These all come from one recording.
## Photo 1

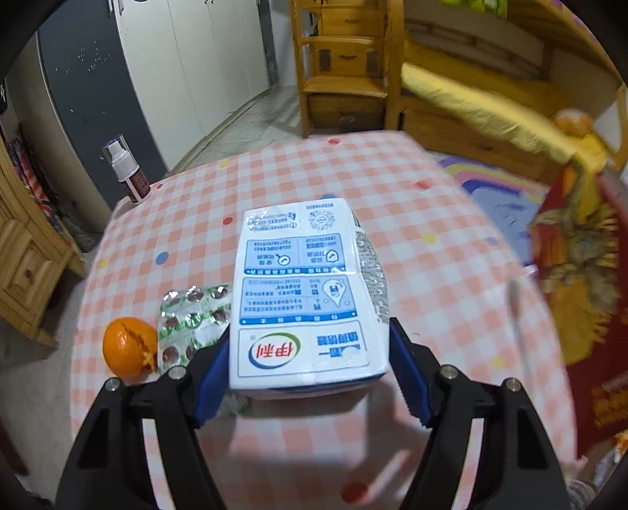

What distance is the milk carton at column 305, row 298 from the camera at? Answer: Relative to the camera, the milk carton at column 305, row 298 sits at a depth of 10.9 centimetres.
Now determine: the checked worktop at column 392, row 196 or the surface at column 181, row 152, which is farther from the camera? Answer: Out of the checked worktop at column 392, row 196 and the surface at column 181, row 152, the one further from the camera is the surface at column 181, row 152.
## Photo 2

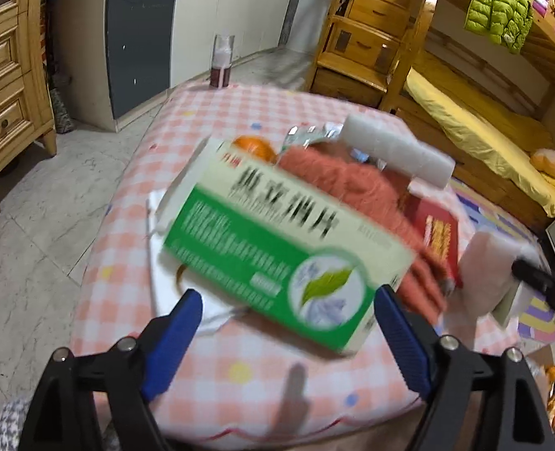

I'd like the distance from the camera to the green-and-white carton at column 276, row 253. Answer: The distance between the camera and the green-and-white carton at column 276, row 253 comes out to 15.4 centimetres.
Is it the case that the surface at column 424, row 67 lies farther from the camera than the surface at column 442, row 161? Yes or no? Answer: Yes.
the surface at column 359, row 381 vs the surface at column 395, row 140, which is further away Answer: Measured from the camera, the farther of the surface at column 359, row 381 and the surface at column 395, row 140 is the surface at column 395, row 140.
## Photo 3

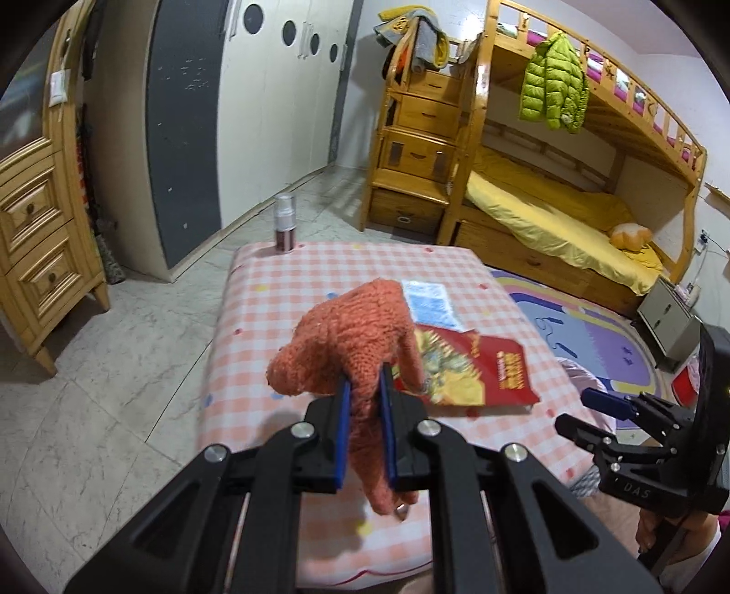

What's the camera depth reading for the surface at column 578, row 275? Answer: The surface at column 578, row 275 is at a depth of 131.1 centimetres.
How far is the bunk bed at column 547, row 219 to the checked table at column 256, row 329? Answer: The checked table at column 256, row 329 lies at a distance from the bunk bed at column 547, row 219 of about 158.4 centimetres.
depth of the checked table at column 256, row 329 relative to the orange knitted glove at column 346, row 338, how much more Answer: How much farther the checked table at column 256, row 329 is than the orange knitted glove at column 346, row 338 from the camera: 20.0 centimetres.
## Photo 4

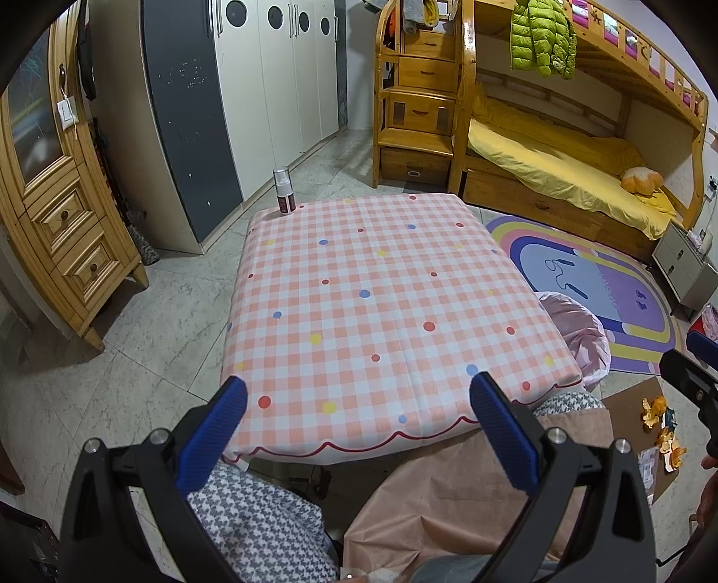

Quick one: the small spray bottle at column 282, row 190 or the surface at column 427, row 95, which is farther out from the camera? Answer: Between the surface at column 427, row 95 and the small spray bottle at column 282, row 190, the more distant from the lens is the surface at column 427, row 95.
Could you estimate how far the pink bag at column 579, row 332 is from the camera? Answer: The distance between the camera and the pink bag at column 579, row 332 comes out to 56.5 centimetres.
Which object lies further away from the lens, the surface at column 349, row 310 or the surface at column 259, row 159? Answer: Between the surface at column 259, row 159 and the surface at column 349, row 310, the one that lies farther from the camera is the surface at column 259, row 159.
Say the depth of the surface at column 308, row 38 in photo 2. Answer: The surface at column 308, row 38 in photo 2 appears at a camera distance of 217.3 centimetres.
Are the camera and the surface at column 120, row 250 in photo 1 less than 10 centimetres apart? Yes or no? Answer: No.
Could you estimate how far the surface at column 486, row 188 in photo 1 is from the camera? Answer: The depth of the surface at column 486, row 188 in photo 1 is 88.0 centimetres.
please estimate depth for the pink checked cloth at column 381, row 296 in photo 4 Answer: Judging by eye, the pink checked cloth at column 381, row 296 in photo 4 is 37.9 centimetres from the camera.
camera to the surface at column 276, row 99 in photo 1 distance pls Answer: The image puts the surface at column 276, row 99 in photo 1 at a depth of 172.9 centimetres.
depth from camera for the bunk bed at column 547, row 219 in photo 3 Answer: The camera sees the bunk bed at column 547, row 219 in photo 3 at a depth of 126.7 centimetres.
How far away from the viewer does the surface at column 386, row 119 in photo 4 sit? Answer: In camera coordinates, the surface at column 386, row 119 in photo 4 has a depth of 146.5 centimetres.
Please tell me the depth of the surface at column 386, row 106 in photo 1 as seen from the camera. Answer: Along the camera's viewing axis, the surface at column 386, row 106 in photo 1 is 96.5 centimetres out.
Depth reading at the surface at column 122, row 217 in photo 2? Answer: Judging by eye, the surface at column 122, row 217 in photo 2 is 19.9 centimetres from the camera.
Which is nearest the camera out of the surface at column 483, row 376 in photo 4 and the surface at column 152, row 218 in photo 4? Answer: Of the surface at column 483, row 376 in photo 4 and the surface at column 152, row 218 in photo 4, the shallower in depth is the surface at column 483, row 376 in photo 4.
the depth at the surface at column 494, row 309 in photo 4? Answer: The camera is separated from the surface at column 494, row 309 in photo 4 by 36.0 centimetres.
